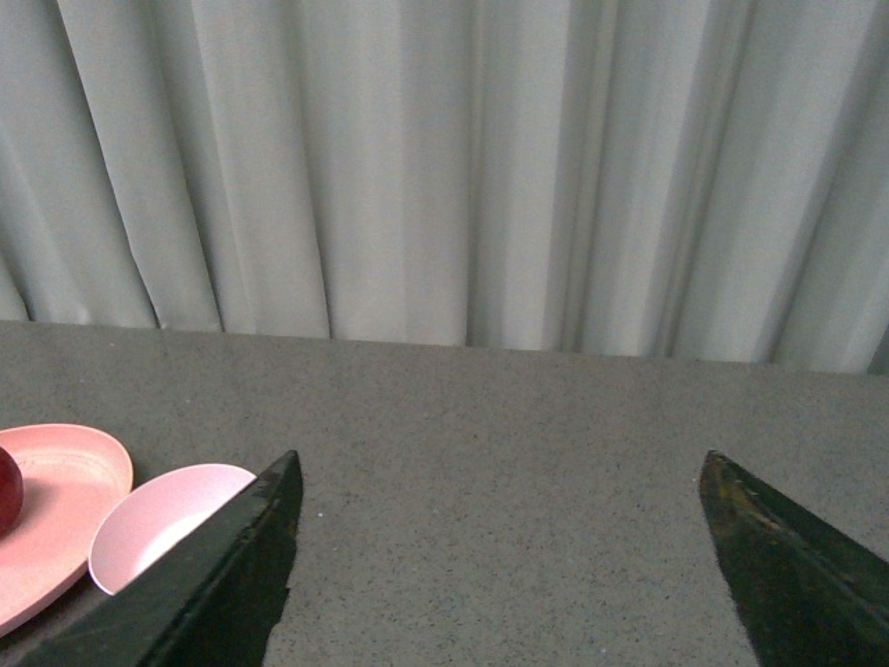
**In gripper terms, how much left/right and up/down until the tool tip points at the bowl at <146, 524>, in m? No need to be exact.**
0.23 m left, then 0.26 m down

